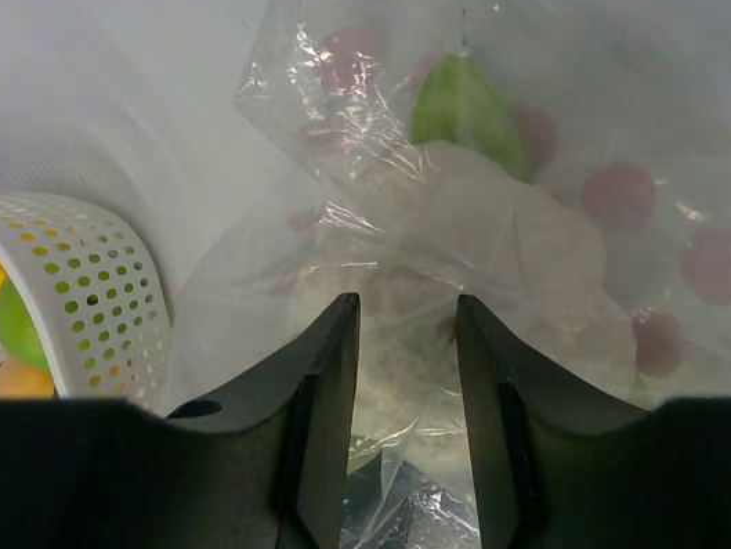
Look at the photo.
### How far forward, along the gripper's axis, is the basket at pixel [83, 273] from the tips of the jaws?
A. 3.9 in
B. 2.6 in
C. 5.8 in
A

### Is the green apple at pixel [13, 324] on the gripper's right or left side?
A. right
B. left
B

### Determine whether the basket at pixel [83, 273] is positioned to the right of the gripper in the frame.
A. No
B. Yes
A

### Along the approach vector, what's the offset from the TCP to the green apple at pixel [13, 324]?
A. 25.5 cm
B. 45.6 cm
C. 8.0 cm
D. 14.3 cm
C

